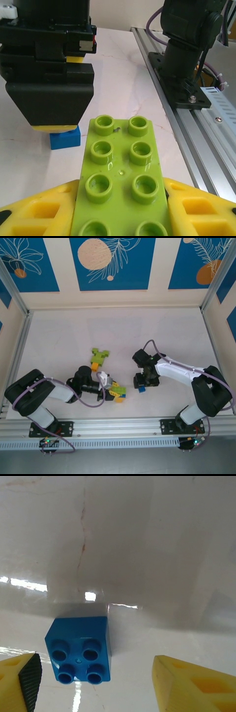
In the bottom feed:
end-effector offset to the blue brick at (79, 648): left 8 mm, then up 4 mm, then forward 6 mm
